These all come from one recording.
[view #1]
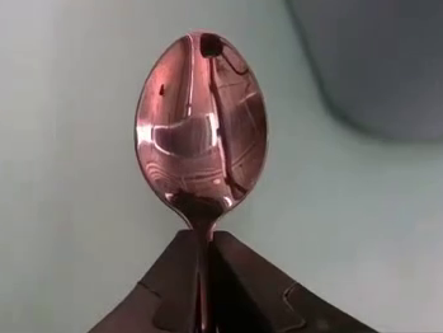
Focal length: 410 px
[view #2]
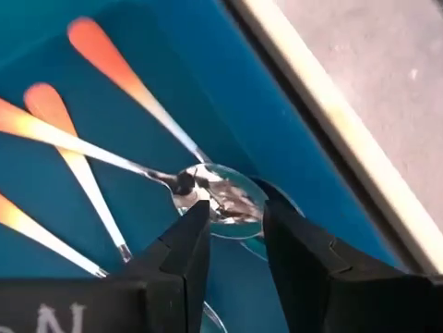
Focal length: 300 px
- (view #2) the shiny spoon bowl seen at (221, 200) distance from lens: 15 centimeters.
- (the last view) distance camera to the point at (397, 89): 108 centimeters.
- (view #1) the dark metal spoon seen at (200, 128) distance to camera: 11 centimeters.
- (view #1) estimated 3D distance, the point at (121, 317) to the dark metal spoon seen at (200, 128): 6 centimeters.
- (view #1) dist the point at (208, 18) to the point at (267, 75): 5 centimeters.
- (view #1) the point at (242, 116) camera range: 11 centimeters.
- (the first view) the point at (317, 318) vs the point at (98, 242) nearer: The point at (317, 318).
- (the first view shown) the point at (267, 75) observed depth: 20 centimeters.
